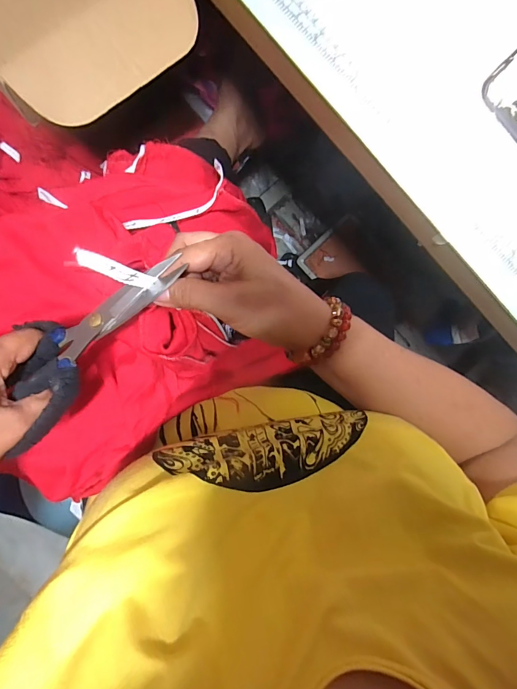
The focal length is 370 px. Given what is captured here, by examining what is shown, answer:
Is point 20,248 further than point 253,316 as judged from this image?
Yes

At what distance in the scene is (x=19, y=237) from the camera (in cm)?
34.2

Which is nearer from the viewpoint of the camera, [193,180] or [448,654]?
[448,654]

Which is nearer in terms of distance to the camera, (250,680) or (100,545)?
(250,680)

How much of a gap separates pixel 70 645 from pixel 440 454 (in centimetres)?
24.0

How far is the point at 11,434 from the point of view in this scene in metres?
0.233

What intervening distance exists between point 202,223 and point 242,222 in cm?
8.5

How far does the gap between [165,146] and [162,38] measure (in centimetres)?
9.0

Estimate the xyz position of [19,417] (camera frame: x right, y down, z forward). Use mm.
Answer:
(-152, 46, 238)

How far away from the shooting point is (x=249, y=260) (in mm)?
249

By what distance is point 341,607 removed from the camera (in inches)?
7.46

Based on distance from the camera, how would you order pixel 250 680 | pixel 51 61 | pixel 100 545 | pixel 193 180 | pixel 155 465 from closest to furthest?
pixel 250 680, pixel 100 545, pixel 155 465, pixel 51 61, pixel 193 180

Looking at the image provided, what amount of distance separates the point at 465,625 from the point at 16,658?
0.693ft

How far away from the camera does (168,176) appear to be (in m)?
0.391

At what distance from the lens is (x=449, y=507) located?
0.723 feet

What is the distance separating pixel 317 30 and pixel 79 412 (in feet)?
1.371

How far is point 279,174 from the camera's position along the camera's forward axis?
1034mm

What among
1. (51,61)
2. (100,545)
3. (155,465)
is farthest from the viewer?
(51,61)

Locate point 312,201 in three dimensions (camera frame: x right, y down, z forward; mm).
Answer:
(147, -391, 1023)

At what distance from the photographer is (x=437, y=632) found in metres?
0.179

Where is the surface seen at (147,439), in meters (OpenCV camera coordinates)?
(-0.104, 0.089, 0.350)

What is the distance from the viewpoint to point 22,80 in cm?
32.3

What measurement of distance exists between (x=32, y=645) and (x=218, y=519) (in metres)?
0.101
